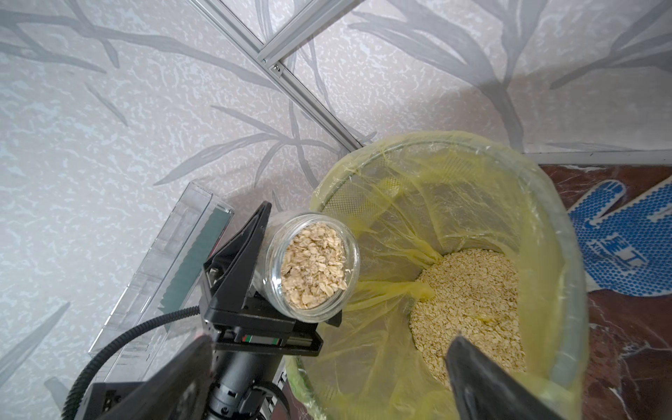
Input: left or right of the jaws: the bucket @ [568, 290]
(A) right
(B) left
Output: (A) right
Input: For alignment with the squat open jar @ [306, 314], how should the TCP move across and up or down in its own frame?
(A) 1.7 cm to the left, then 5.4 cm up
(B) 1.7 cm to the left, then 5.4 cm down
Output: (B) 1.7 cm to the left, then 5.4 cm down
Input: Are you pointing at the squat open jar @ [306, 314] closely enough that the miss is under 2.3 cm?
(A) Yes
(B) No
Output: (B) No
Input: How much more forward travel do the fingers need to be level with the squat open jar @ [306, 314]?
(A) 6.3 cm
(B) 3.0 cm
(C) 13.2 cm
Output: (A) 6.3 cm
